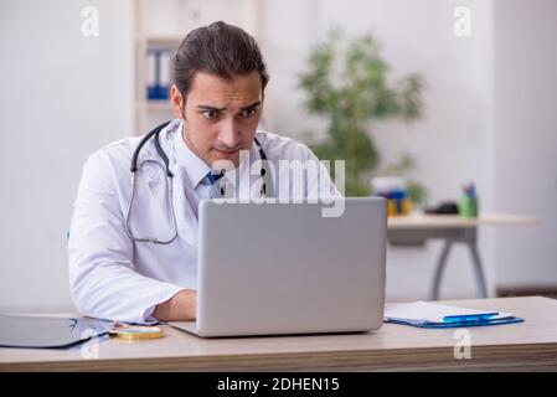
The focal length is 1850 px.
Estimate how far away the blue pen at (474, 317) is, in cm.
371.2
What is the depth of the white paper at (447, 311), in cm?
380.7
